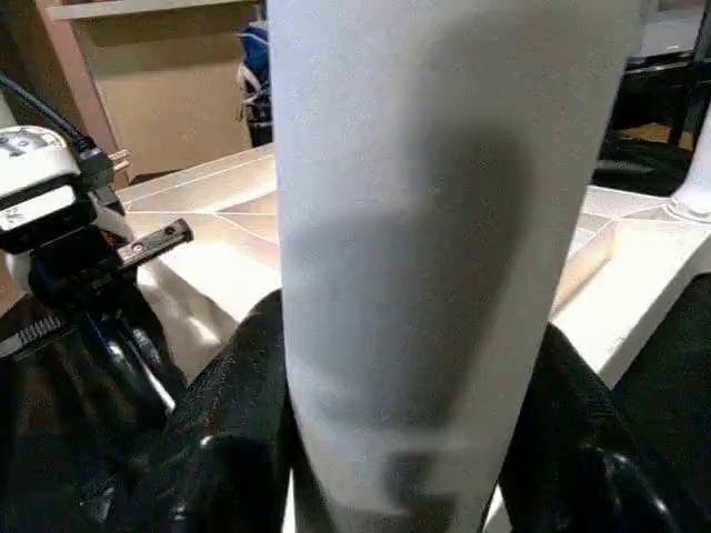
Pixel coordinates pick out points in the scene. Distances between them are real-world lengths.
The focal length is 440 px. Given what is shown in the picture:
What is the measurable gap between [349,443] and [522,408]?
3.0 cm

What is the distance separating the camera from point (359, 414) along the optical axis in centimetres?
6.3

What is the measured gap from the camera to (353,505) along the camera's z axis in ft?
0.235

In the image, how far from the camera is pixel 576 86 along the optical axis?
4.5 centimetres

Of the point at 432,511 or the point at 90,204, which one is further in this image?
the point at 90,204

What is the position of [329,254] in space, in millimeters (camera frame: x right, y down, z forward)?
(-3, -2, 56)

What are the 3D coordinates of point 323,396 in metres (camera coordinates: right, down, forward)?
(-0.004, 0.018, 0.065)

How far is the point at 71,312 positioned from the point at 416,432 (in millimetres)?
239

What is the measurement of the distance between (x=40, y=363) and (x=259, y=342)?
0.967 feet

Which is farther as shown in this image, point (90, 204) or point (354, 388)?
point (90, 204)

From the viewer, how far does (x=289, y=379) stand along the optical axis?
0.070m

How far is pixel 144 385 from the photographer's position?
243 mm

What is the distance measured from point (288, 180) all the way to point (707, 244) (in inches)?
13.30

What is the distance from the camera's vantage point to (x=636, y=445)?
0.060 m

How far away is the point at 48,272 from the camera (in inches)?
8.55

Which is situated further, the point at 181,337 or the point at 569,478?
the point at 181,337

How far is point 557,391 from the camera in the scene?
0.229 ft

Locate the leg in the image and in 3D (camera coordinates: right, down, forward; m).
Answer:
(434, 221), at (0.009, -0.006, 0.050)
